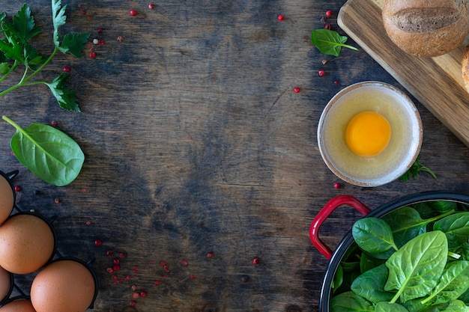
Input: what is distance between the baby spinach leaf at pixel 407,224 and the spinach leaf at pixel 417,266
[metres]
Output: 0.049 metres
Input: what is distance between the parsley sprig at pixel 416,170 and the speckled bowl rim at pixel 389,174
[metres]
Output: 0.034 metres
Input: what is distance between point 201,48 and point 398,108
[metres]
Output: 0.210 metres
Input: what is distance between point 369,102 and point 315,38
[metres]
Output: 0.084 metres
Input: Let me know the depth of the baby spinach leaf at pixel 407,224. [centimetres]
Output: Depth: 70.1 centimetres.
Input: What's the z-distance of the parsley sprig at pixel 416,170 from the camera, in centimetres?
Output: Around 74.1 centimetres.
